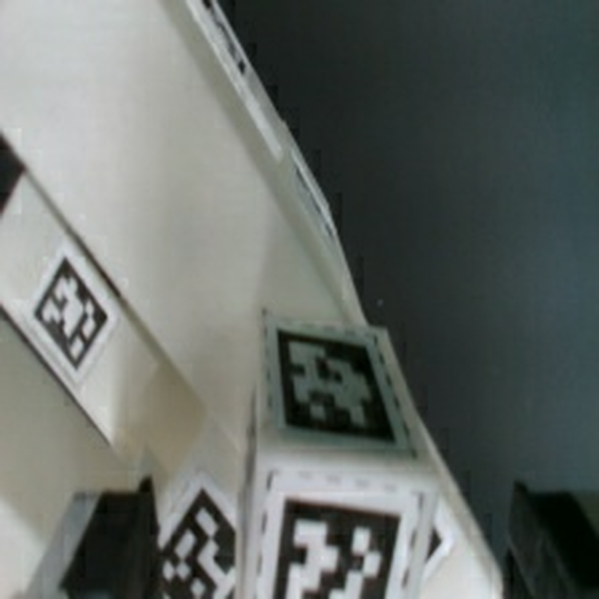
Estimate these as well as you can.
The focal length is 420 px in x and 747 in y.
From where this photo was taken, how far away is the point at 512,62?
18.9 cm
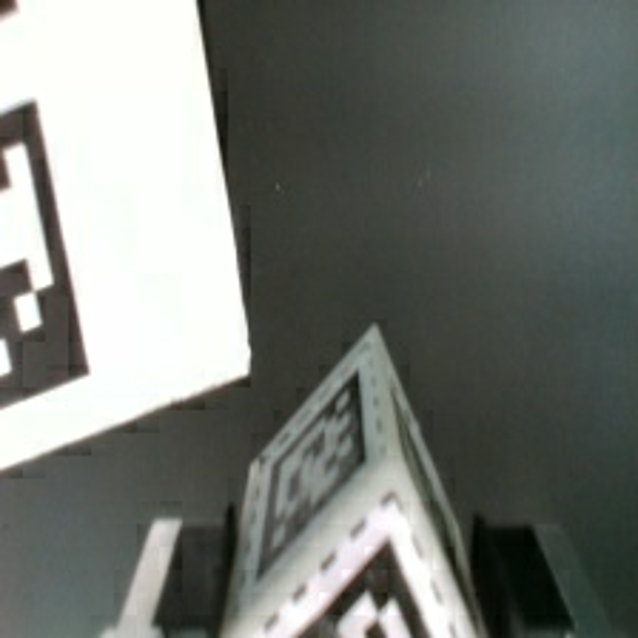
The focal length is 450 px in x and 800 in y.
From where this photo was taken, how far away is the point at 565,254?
14.7 cm
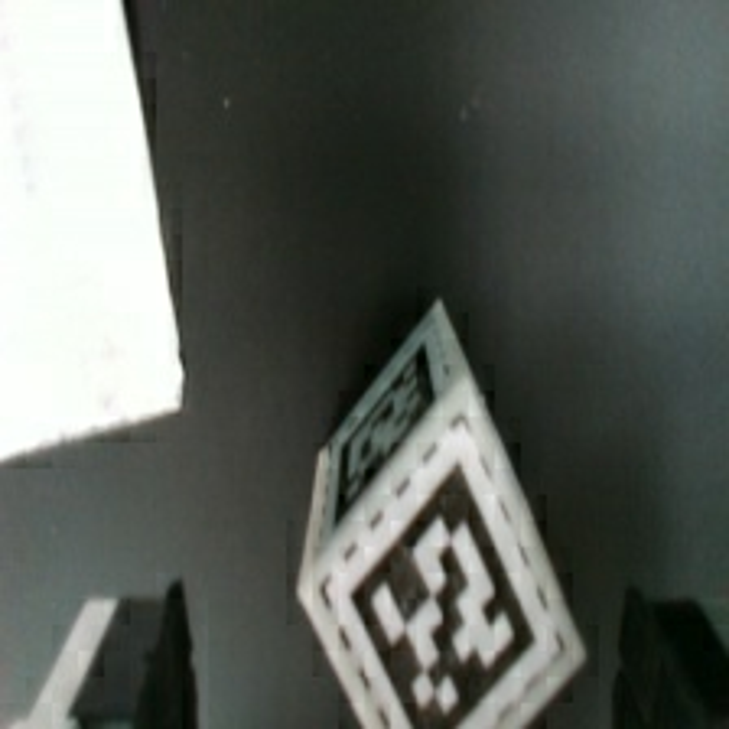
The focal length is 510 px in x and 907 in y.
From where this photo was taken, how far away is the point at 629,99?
9.5 cm
